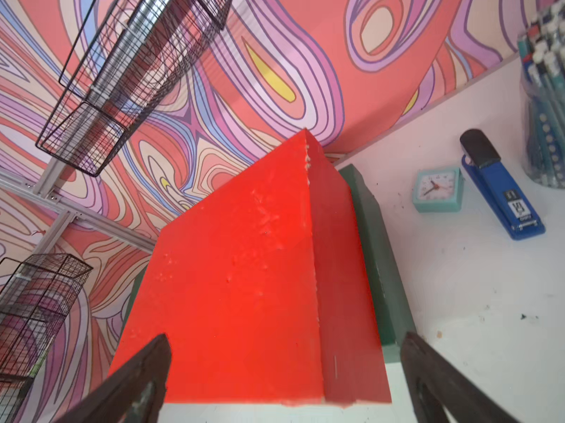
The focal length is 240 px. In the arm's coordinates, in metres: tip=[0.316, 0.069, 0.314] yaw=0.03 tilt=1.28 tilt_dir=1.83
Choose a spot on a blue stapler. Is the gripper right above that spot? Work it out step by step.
Blue stapler: pixel (499, 187)
Going straight down, the gripper lands at: (448, 411)
Gap right in the picture ≈ 0.155 m
Gap up in the picture ≈ 0.204 m
Picture right, in the arm's axes = (cos(yaw), sin(yaw)) = (cos(0.03), sin(0.03)) = (1.000, 0.030)
Picture up, in the arm's axes = (-sin(yaw), cos(yaw)) = (-0.030, 1.000)
Move = gap right × picture right + gap up × picture up = 0.155 × (1.000, 0.030) + 0.204 × (-0.030, 1.000) = (0.149, 0.209) m
New position = tip + move = (0.316, 0.069) + (0.149, 0.209) = (0.465, 0.278) m
Distance to move = √(0.149² + 0.209²) = 0.257 m
Lined up (within 0.02 m)? 0.257 ≥ 0.02, so no
